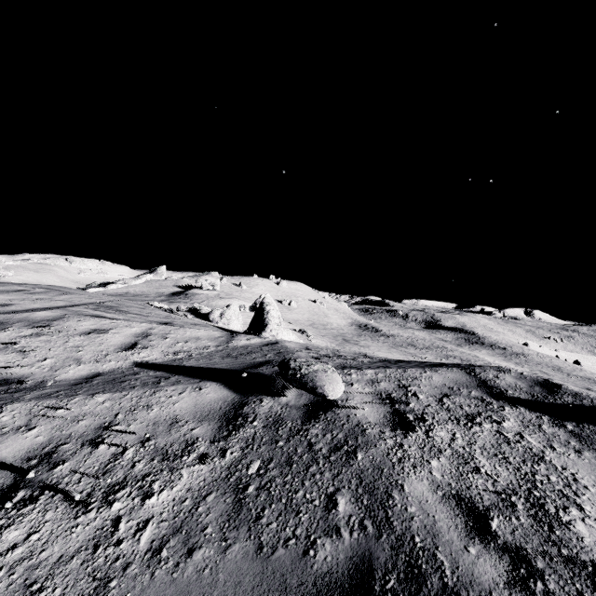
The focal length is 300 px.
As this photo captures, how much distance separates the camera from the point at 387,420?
12.1ft

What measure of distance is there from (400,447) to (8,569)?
3433 millimetres

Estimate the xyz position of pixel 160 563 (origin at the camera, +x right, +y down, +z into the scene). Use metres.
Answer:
(-1.05, 2.03, 2.27)

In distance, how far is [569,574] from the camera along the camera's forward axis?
79.0 inches

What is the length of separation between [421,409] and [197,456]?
289 cm

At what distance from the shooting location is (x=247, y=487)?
2.88 m

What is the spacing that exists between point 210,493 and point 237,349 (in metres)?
4.61

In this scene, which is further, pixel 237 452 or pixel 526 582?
pixel 237 452

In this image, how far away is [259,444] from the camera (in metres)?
3.46

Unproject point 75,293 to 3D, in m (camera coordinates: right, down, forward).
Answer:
(-10.17, -0.19, 13.64)

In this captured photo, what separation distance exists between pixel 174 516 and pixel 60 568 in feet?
2.66

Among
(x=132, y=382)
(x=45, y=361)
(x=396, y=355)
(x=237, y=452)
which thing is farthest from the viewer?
(x=396, y=355)

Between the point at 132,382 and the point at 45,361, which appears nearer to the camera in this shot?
the point at 132,382

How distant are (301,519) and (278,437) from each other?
3.60 ft

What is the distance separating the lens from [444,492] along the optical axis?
263 cm

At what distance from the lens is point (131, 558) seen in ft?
7.64

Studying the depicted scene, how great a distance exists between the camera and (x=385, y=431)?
346 centimetres

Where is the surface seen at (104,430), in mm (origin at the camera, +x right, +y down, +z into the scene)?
(-2329, 1599, 3592)

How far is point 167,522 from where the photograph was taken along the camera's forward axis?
2594 mm

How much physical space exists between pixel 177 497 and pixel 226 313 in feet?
81.0

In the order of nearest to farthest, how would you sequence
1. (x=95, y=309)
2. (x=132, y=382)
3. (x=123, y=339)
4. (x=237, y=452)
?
1. (x=237, y=452)
2. (x=132, y=382)
3. (x=123, y=339)
4. (x=95, y=309)

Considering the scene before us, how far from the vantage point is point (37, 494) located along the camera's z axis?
110 inches
